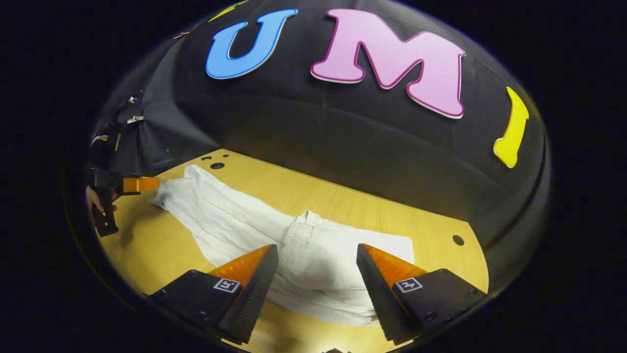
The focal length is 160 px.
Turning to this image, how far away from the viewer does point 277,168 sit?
518 millimetres

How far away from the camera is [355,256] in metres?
0.23

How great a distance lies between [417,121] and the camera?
28.9 cm

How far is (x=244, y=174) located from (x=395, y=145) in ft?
1.45

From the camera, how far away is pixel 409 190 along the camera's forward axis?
1.331 ft

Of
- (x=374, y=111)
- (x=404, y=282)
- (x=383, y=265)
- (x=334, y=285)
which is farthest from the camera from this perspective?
(x=374, y=111)

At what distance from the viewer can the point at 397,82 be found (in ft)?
0.82

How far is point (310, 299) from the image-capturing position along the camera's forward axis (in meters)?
0.17

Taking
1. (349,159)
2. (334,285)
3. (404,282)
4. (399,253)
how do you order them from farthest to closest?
(349,159) → (399,253) → (334,285) → (404,282)

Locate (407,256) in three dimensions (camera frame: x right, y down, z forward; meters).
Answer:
(0.184, 0.170, 0.237)

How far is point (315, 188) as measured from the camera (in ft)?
1.48

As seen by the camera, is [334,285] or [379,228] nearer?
[334,285]

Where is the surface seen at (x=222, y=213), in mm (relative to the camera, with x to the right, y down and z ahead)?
(-192, 78, 280)

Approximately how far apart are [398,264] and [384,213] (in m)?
0.33

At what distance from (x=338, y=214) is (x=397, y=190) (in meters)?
0.21

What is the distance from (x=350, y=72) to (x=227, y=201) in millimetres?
433

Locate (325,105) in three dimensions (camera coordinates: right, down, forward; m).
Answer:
(0.027, -0.209, 0.347)

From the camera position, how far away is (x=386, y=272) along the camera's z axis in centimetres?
8.7

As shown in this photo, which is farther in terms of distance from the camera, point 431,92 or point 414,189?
point 414,189

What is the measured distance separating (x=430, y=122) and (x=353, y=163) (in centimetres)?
24.7

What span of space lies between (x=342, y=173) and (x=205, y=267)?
16.90 inches

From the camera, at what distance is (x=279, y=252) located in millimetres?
226

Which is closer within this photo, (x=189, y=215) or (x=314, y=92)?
(x=189, y=215)
